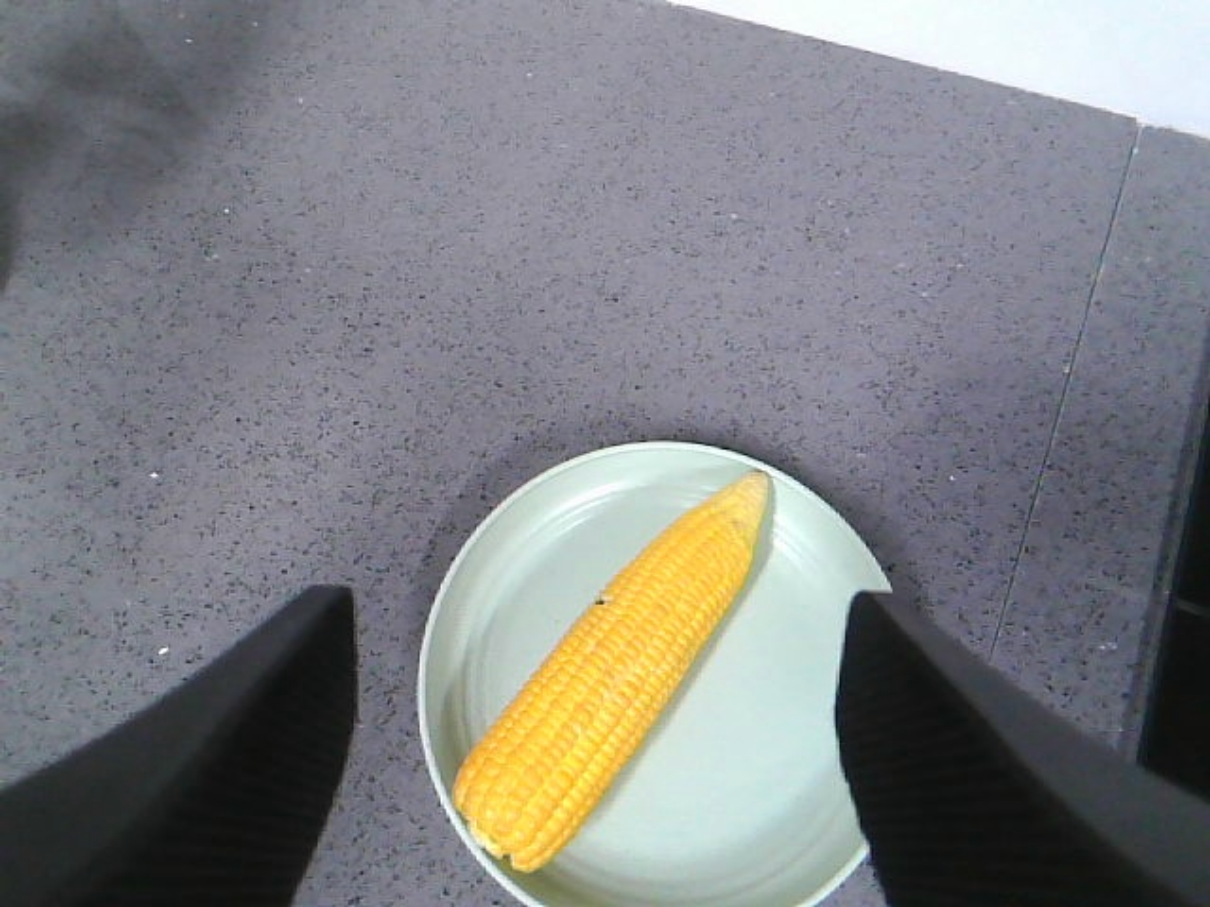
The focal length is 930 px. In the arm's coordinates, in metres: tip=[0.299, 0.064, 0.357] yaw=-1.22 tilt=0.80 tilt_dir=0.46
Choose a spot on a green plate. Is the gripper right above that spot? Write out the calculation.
Green plate: pixel (728, 813)
Where the gripper would land: (662, 784)
Gap right in the picture: about 0.025 m
Gap up in the picture: about -0.010 m
Picture right, in the arm's axes = (cos(yaw), sin(yaw)) = (cos(-1.22), sin(-1.22)) = (0.344, -0.939)
Picture up, in the arm's axes = (-sin(yaw), cos(yaw)) = (0.939, 0.344)
Move = gap right * picture right + gap up * picture up = 0.025 * (0.344, -0.939) + (-0.010) * (0.939, 0.344) = (-0.001, -0.027) m
Target = tip + move = (0.299, 0.064) + (-0.001, -0.027) = (0.298, 0.037) m
Distance to move = sqrt((-0.001)^2 + (-0.027)^2) = 0.027 m
Lined up (within 0.02 m)? 0.027 >= 0.02, so no
